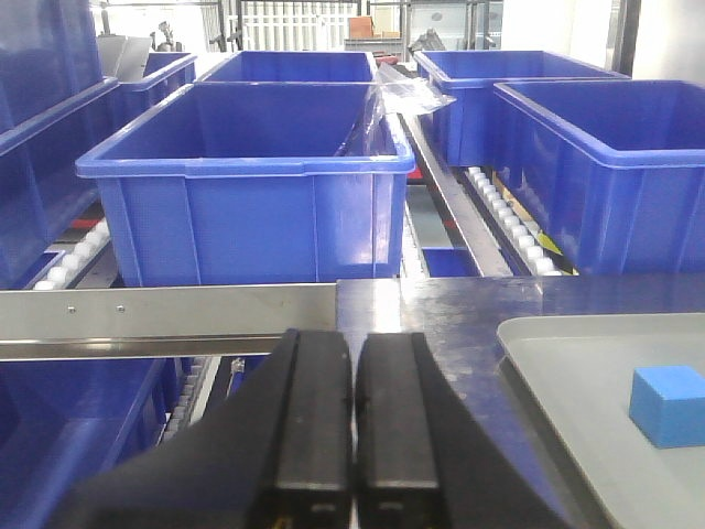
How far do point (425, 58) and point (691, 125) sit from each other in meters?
0.553

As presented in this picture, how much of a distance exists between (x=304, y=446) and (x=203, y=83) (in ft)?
3.208

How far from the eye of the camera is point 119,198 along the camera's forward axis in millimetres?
575

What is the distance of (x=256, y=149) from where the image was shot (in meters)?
0.990

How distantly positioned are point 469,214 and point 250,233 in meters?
0.340

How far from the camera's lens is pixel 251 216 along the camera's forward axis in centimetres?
59.0

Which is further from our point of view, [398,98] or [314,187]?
[398,98]

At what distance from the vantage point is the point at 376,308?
52.3 cm

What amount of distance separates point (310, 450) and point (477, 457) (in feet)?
0.079

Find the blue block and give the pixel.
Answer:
[669,405]

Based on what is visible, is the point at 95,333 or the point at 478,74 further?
the point at 478,74

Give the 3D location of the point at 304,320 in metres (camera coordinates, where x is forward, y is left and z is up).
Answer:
(0.630, 0.041, -0.091)

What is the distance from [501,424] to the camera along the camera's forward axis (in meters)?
0.359

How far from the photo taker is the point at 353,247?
2.007 feet

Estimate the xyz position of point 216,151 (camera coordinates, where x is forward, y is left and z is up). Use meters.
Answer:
(0.993, 0.224, 0.165)

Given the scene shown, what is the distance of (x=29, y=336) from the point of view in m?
0.636

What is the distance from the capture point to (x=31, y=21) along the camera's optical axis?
2.321ft

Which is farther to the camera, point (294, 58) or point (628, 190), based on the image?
point (294, 58)

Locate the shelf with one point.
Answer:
[166,314]
